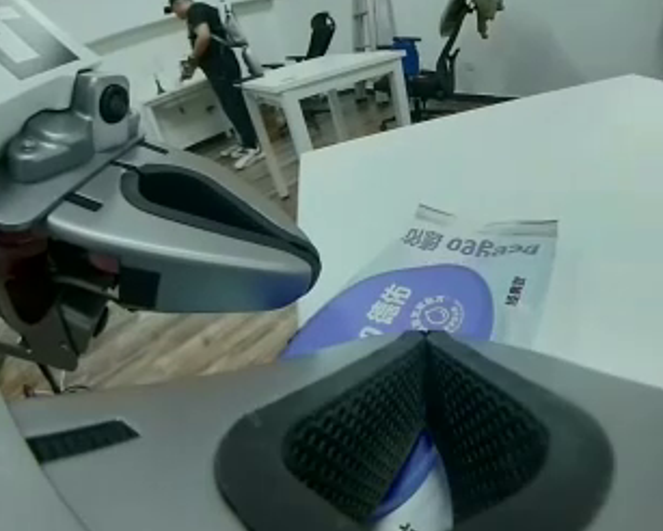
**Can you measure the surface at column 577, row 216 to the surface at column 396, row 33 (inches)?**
138.6 inches or so.

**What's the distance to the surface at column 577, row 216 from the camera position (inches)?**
It's roughly 7.3 inches from the lens.

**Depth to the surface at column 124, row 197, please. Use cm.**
The surface at column 124, row 197 sits about 13.2 centimetres away.

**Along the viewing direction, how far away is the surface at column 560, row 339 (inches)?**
5.4 inches or so.

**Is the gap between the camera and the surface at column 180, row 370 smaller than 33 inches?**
nope

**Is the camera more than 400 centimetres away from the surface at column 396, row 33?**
nope

